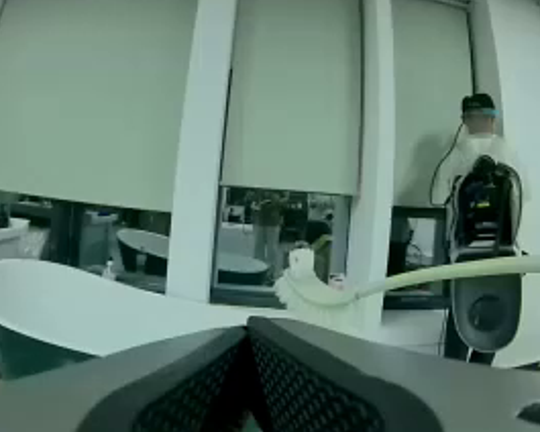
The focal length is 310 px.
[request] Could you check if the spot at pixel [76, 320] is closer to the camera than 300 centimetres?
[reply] Yes.
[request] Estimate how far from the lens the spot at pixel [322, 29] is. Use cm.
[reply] It's roughly 160.8 centimetres from the lens.
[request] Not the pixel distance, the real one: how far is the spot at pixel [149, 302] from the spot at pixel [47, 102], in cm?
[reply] Somewhere around 131.9 centimetres.
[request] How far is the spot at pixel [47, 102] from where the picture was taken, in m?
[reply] Somewhere near 1.503 metres.
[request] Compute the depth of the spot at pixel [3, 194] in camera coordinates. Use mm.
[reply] Somewhere near 1688 millimetres.
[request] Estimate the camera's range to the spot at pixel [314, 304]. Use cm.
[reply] Looks like 36.4 centimetres.
